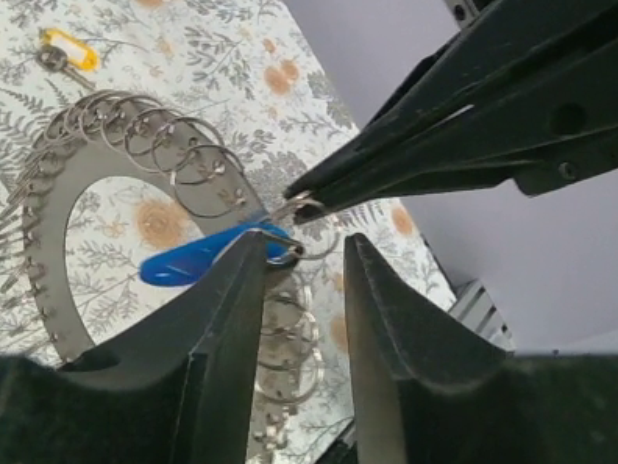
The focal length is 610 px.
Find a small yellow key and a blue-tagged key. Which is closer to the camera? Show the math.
Small yellow key: pixel (81, 57), depth ≈ 52.4 cm
Blue-tagged key: pixel (178, 267), depth ≈ 17.8 cm
Comparison: 17.8 < 52.4
Answer: blue-tagged key
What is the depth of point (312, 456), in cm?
50.7
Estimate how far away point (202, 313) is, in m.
0.09
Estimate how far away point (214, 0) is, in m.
0.72
